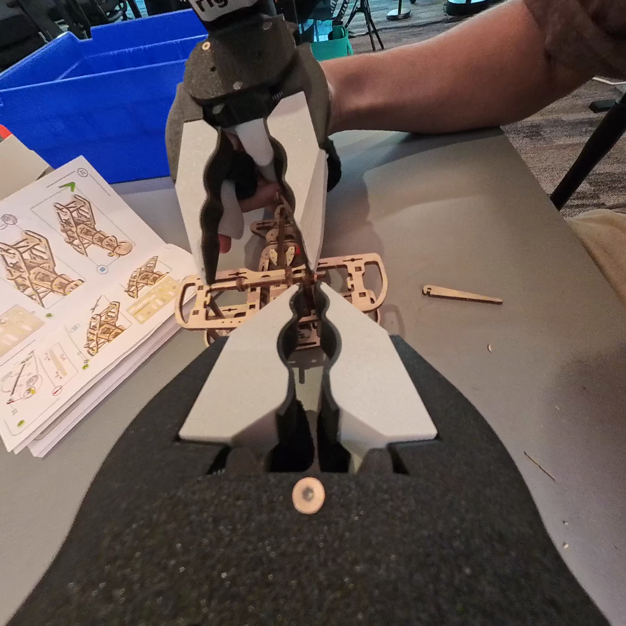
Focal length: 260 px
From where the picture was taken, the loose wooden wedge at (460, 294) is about 19 cm away.
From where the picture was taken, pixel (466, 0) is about 236 cm away.
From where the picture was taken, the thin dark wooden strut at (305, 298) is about 12 cm away.
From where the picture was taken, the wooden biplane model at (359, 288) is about 15 cm away.
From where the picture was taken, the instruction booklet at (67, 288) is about 22 cm away.
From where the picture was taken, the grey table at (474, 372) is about 16 cm away.
